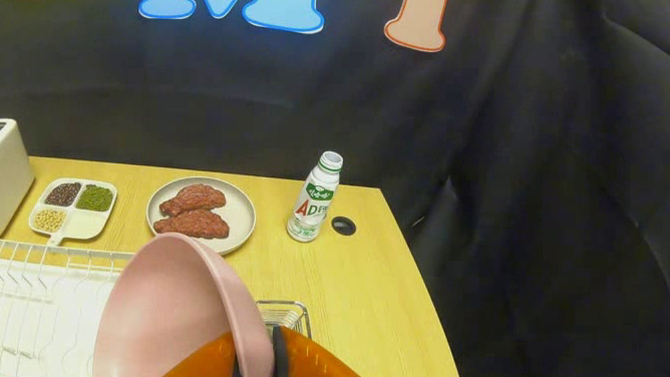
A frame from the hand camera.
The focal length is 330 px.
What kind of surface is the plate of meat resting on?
A light wood-look tabletop
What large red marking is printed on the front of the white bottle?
A letter A
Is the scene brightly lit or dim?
The scene is brightly lit, with the tabletop clearly visible.
Can you estimate how far the dark cap at pixel (x=343, y=226) is from the small bottle at pixel (x=315, y=197)? Round it.
7 in
